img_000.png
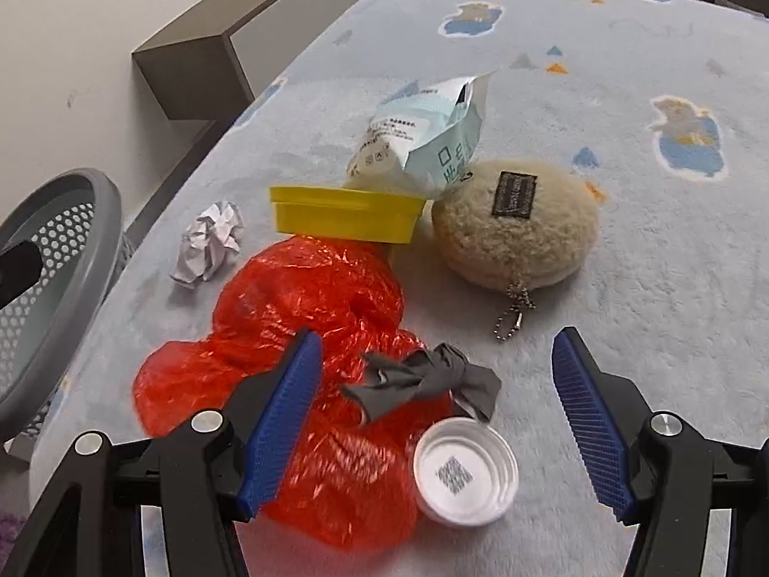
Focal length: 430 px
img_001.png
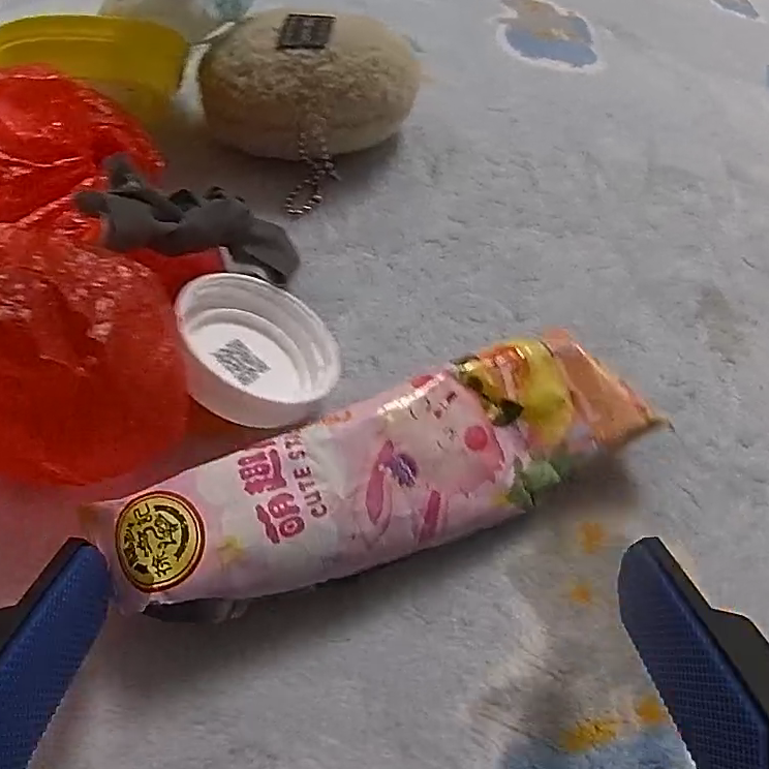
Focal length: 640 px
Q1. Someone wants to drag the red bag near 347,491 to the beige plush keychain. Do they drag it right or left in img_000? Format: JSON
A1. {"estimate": "right"}

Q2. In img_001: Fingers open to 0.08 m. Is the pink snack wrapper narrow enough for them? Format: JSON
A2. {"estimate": true}

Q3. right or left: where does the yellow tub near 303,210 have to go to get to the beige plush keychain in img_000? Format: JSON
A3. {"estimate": "right"}

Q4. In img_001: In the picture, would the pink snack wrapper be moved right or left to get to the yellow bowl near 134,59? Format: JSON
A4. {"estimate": "left"}

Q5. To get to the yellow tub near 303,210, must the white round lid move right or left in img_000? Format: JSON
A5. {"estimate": "left"}

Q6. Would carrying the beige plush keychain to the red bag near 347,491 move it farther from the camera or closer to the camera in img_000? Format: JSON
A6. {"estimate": "closer"}

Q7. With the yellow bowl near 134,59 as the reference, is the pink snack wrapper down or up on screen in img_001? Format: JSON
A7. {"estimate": "down"}

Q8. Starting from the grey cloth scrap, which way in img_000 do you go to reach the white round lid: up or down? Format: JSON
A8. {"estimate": "down"}

